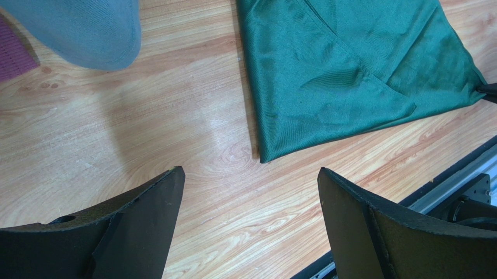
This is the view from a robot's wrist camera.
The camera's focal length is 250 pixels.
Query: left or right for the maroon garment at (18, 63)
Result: From the hand's current position, the maroon garment is to the left.
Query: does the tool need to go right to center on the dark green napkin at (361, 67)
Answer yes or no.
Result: Yes
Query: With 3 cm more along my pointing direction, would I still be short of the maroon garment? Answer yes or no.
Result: Yes
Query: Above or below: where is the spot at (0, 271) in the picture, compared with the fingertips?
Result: The spot at (0, 271) appears below the fingertips in the picture.
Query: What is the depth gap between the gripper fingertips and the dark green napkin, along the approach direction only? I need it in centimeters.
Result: The fingertips would draw level with the dark green napkin after a forward move of 17.9 cm.
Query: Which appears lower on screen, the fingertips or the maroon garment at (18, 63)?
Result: In the image, the fingertips appear lower than the maroon garment at (18, 63).
